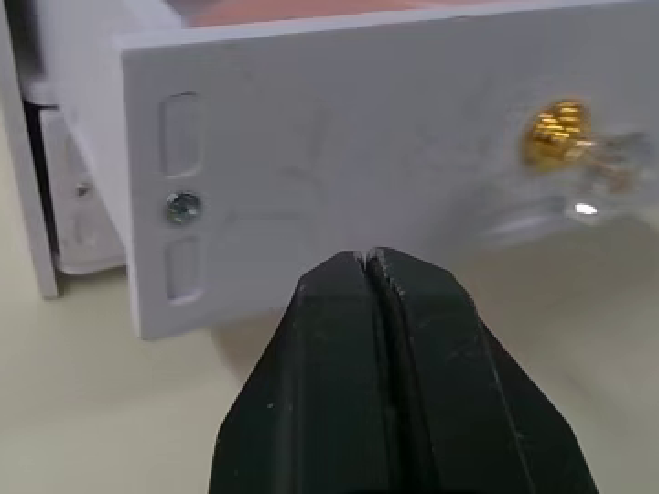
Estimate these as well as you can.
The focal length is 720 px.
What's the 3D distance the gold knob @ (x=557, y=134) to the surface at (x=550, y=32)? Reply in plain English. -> Approximately 2.1 cm.
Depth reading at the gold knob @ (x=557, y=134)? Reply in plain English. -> The depth is 13.0 cm.
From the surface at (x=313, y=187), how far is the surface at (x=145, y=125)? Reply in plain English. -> They're about 2.8 cm apart.
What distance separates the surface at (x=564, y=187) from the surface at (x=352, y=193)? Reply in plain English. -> roughly 5.1 cm
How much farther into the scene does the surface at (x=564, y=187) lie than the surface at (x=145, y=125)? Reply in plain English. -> Close to 4.6 cm.
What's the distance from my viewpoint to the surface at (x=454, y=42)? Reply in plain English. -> About 10.8 cm.
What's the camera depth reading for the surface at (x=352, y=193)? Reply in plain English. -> Close to 11.5 cm.
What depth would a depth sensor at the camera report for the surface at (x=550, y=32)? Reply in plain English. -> Roughly 11.6 cm.
